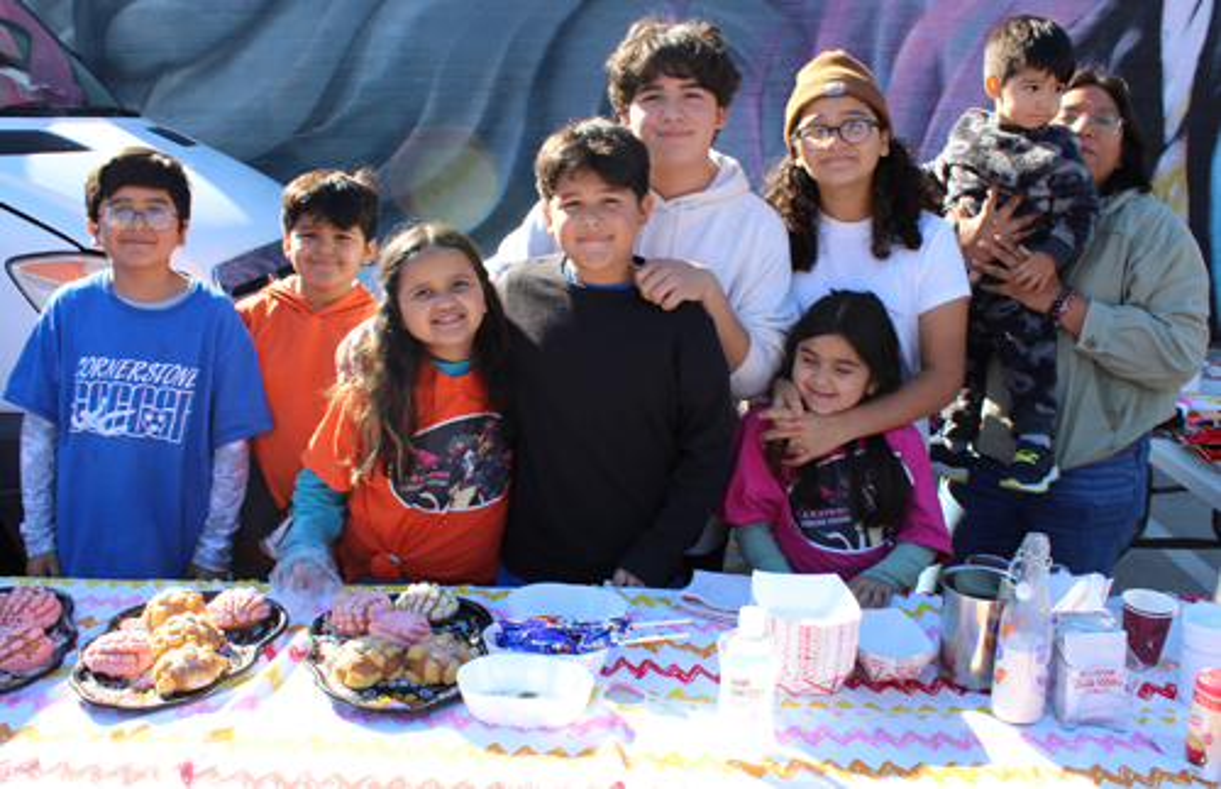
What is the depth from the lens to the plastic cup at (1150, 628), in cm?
172.1
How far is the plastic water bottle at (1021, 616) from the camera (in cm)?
148.9
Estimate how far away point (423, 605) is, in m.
1.80
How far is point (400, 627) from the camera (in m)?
1.68
